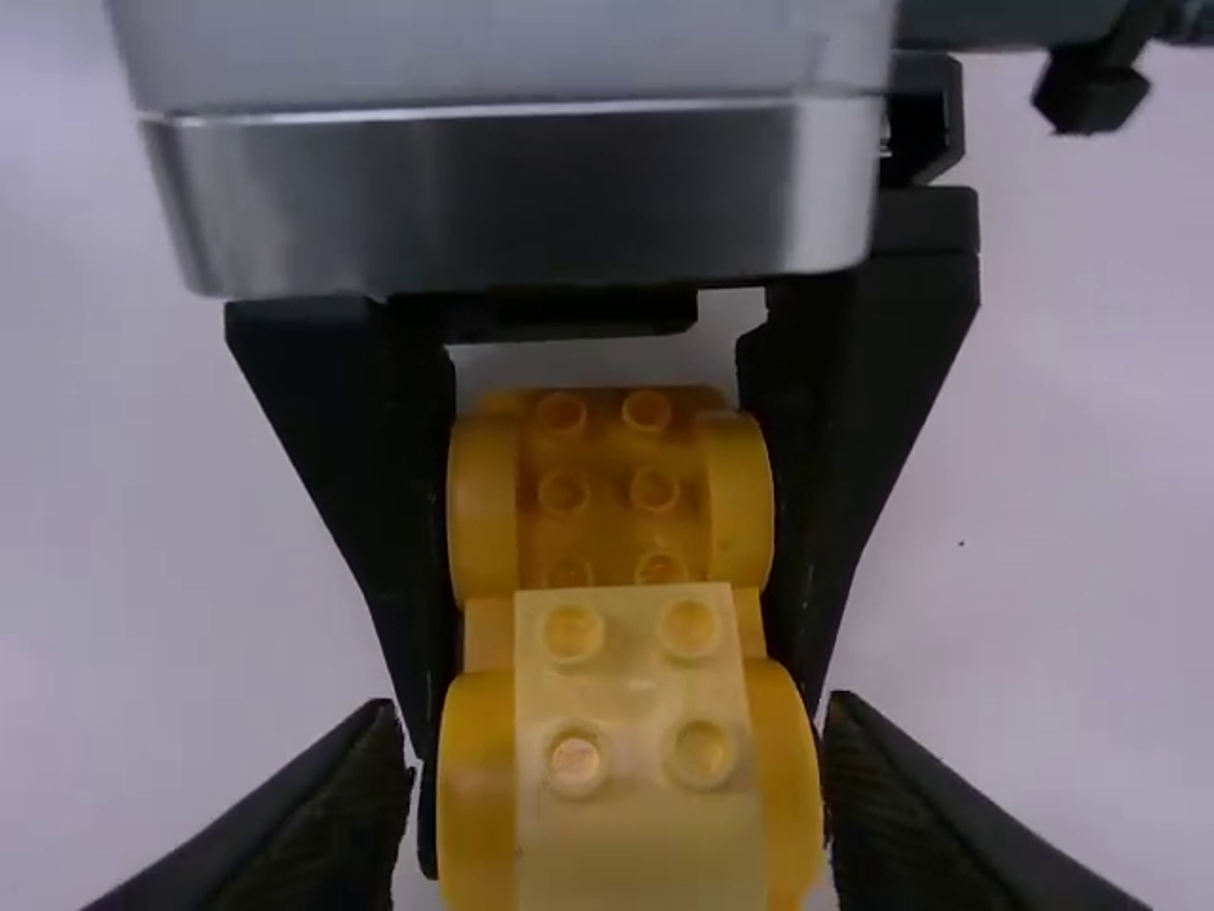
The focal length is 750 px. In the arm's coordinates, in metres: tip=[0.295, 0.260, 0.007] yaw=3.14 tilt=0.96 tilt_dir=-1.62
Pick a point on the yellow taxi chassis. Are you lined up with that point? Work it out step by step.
Yellow taxi chassis: at (607, 498)
Where the gripper would land if it went straight down: (613, 739)
Offset right in the picture ~ 0.000 m
Offset up in the picture ~ 0.041 m
Picture right, in the arm's axes = (cos(yaw), sin(yaw)) = (cos(3.14), sin(3.14)) = (-1.000, 0.002)
Picture up, in the arm's axes = (-sin(yaw), cos(yaw)) = (-0.002, -1.000)
Move = offset right * picture right + offset up * picture up = 0.000 * (-1.000, 0.002) + 0.041 * (-0.002, -1.000) = (0.000, -0.041) m
Goal = tip + move = (0.295, 0.260) + (0.000, -0.041) = (0.295, 0.219) m
Length of the move = sqrt(0.000**2 + (-0.041)**2) = 0.041 m
Lined up (within 0.02 m)? 0.041 >= 0.02, so no
